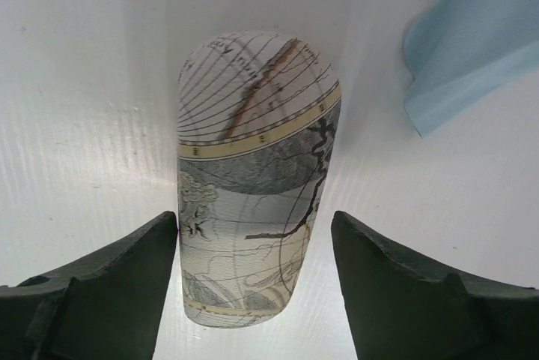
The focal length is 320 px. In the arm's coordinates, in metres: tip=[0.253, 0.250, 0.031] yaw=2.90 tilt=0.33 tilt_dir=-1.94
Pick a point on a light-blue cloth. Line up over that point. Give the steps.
Light-blue cloth: at (478, 41)
Going straight down, the gripper lands at: (254, 217)
Error right in the picture: about 0.084 m
Error up in the picture: about 0.074 m
Picture right, in the arm's axes = (cos(yaw), sin(yaw)) = (cos(2.90), sin(2.90)) = (-0.971, 0.239)
Picture up, in the arm's axes = (-sin(yaw), cos(yaw)) = (-0.239, -0.971)
Move = error right * picture right + error up * picture up = 0.084 * (-0.971, 0.239) + 0.074 * (-0.239, -0.971) = (-0.099, -0.052) m
New position = tip + move = (0.253, 0.250) + (-0.099, -0.052) = (0.154, 0.198) m
Length of the move = sqrt((-0.099)^2 + (-0.052)^2) = 0.112 m
Lined up before the move (within 0.02 m)? 0.112 >= 0.02, so no
